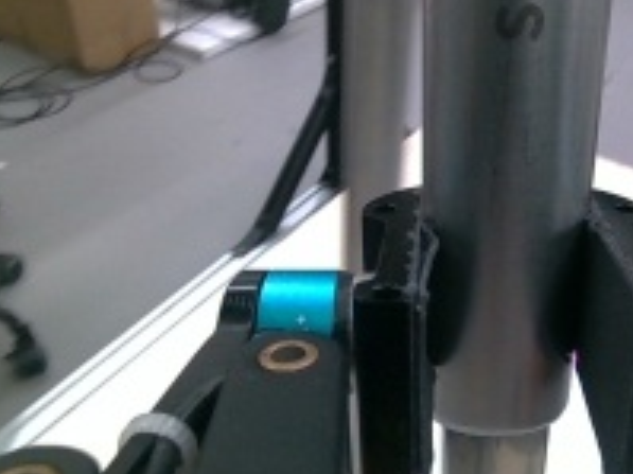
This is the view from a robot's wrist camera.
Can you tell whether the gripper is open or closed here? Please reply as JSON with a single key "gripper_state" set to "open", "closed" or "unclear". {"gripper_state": "unclear"}
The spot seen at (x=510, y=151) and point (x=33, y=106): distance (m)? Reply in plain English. Somewhere around 2.18 metres.
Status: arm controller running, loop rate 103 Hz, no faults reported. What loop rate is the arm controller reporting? The arm controller is reporting a loop rate of 103 Hz.
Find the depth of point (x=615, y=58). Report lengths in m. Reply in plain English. 2.42 metres, roughly.
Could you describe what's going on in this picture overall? This is a close view of mechanical equipment, with shiny metal cylinders, black parts and a bright turquoise piece near the middle. Behind it are a white surface with a metallic edge and a grey floor. Dark cables and part of a brown box are visible at the upper left.
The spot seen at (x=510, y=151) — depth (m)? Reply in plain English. Approximately 0.08 metres.
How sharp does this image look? Rather soft and slightly blurry.
